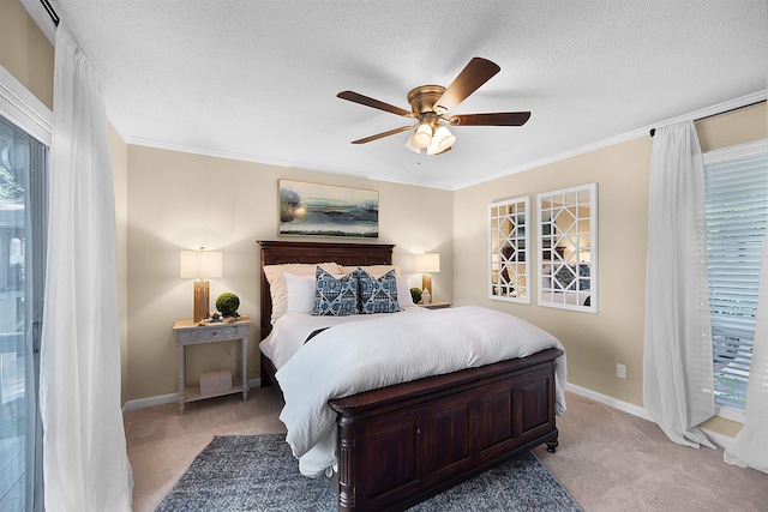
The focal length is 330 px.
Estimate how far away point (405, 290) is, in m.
3.749
